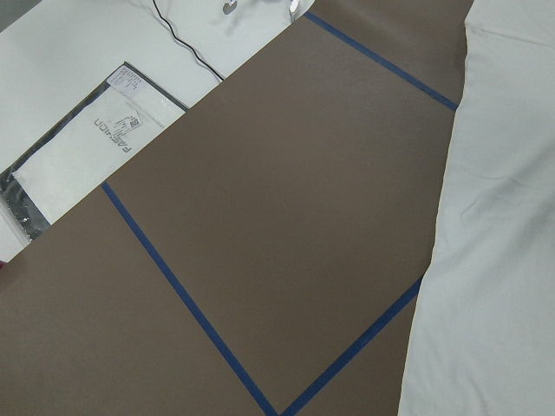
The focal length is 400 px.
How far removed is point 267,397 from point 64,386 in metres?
0.246

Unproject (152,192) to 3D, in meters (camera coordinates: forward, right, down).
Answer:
(0.556, -0.173, -0.024)

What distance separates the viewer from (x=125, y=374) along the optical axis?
46.2cm

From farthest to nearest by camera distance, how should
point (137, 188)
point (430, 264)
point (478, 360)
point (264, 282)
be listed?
point (137, 188) > point (264, 282) > point (430, 264) > point (478, 360)

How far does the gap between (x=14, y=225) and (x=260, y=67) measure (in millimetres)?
520

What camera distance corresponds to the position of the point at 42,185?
74.5cm

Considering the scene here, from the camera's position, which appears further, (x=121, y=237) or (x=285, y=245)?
(x=121, y=237)

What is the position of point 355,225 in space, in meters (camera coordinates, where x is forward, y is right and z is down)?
(0.472, 0.091, 0.018)

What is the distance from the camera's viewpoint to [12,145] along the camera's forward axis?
807 millimetres

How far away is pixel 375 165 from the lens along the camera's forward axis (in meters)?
0.497

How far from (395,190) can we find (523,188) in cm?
13.7

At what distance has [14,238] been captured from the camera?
70.7cm

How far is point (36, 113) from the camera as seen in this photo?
2.722ft

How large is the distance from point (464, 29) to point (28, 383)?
722 millimetres

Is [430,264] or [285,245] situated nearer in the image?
[430,264]

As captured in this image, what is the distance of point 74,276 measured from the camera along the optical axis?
20.83 inches

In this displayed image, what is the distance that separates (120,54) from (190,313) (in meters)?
0.628

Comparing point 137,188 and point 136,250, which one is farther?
point 137,188

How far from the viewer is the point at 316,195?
499mm

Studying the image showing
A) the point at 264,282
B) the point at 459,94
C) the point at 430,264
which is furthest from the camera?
the point at 459,94

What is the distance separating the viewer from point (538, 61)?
503mm

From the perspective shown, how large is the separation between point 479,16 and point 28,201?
2.612 ft

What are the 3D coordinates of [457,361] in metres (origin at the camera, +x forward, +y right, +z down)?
(0.393, 0.175, 0.148)
